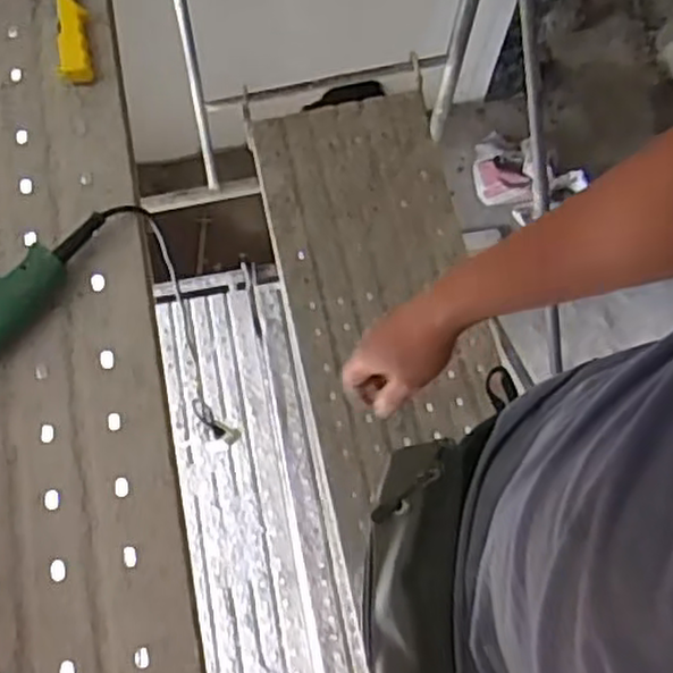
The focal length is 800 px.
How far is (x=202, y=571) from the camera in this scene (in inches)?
87.00

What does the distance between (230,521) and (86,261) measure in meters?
1.625

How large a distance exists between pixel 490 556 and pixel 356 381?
0.293 metres

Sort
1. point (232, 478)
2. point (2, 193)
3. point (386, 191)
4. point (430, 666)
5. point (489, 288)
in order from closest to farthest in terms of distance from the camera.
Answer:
point (430, 666), point (489, 288), point (2, 193), point (386, 191), point (232, 478)

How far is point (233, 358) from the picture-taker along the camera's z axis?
2.387 metres

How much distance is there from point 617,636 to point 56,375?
530 millimetres

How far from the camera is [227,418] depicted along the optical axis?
234.7cm

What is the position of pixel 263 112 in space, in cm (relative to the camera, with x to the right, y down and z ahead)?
(-16.6, -49.2, 176.5)

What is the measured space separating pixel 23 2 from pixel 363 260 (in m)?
0.905

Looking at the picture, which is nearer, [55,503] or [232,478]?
[55,503]

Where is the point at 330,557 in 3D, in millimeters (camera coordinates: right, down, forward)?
(-22, 621, 2225)

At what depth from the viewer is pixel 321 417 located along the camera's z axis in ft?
5.173

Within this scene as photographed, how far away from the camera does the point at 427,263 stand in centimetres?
161.4

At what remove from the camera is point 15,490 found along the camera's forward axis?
0.674m

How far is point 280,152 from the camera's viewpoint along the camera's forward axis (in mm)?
1753

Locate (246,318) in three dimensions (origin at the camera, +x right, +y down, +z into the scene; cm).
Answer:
(-28.0, -5.4, 241.6)

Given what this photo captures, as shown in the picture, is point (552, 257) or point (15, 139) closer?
point (552, 257)

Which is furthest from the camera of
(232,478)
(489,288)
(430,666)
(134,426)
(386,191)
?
(232,478)

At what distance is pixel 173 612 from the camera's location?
64.8 cm

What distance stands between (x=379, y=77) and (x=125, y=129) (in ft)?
3.604

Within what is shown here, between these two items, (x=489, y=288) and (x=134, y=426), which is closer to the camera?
(x=489, y=288)

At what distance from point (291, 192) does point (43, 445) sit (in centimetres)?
113.1

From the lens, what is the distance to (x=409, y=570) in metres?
0.595
